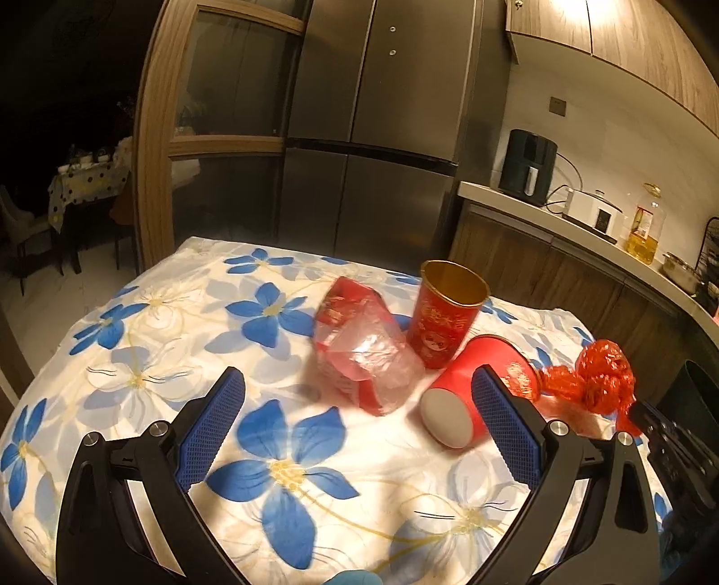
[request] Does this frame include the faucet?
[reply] No
[request] what is distance of the fridge near (373, 135) to the camera
Round it. Answer 'None' if you can't see it.
[reply] 0.79 m
